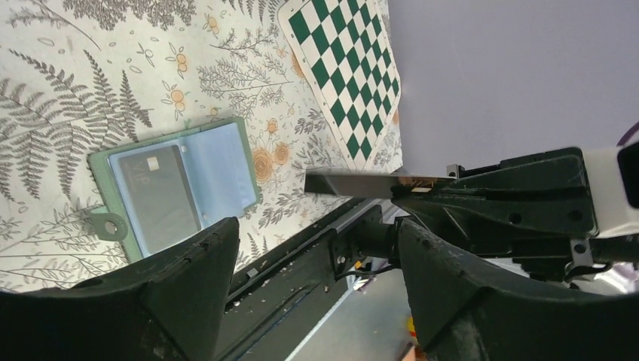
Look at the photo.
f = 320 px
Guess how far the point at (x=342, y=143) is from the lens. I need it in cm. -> Its depth is about 56.0 cm.
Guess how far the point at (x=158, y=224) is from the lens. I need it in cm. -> Its depth is about 28.0 cm.
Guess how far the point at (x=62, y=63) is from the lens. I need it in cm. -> Its depth is about 22.9 cm.
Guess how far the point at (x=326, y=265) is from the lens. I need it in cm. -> Its depth is about 51.4 cm.
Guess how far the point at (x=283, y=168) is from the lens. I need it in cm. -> Its depth is about 43.2 cm.
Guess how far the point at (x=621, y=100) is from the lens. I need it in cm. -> Its depth is about 58.2 cm.
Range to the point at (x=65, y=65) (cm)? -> Roughly 23.1 cm.
